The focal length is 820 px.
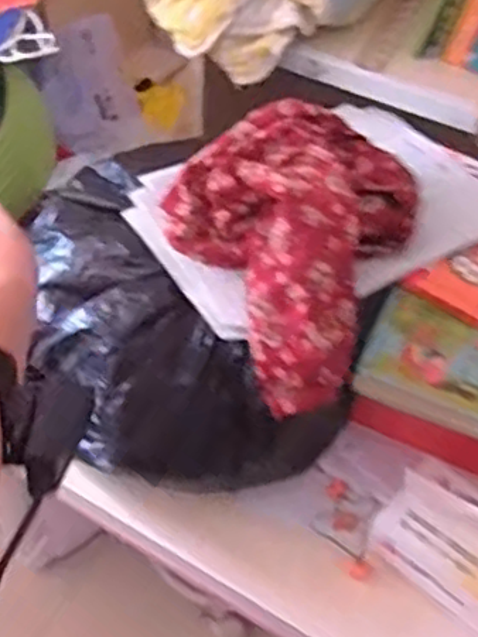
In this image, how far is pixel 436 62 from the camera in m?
0.828

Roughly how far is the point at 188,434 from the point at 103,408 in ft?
0.242

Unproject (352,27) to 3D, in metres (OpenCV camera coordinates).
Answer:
(0.122, -0.312, 0.861)

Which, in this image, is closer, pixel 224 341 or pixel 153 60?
pixel 224 341

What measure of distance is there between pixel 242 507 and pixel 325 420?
4.50 inches

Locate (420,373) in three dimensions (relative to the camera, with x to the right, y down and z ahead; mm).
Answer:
(147, 44, 675)

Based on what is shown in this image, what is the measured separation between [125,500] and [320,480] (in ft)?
0.595

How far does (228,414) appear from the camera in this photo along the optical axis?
688mm

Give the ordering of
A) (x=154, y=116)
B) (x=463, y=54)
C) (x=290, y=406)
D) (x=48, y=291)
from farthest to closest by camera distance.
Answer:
(x=154, y=116)
(x=463, y=54)
(x=48, y=291)
(x=290, y=406)

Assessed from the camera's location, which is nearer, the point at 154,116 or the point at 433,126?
the point at 433,126

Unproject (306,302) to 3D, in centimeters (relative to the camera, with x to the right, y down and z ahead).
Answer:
(5.1, -1.2, 62.8)

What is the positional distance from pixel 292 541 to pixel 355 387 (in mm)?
153

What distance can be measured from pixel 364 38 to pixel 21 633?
3.114 feet

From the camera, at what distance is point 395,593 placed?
2.262 feet

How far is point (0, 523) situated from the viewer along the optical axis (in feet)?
4.121

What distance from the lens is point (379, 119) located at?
0.829 m

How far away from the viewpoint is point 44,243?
744 mm

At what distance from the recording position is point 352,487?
2.532 feet

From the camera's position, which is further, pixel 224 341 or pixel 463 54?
pixel 463 54

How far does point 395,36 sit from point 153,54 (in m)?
0.413

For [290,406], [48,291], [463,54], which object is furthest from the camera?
[463,54]

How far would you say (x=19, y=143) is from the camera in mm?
842

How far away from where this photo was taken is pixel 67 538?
1246 mm
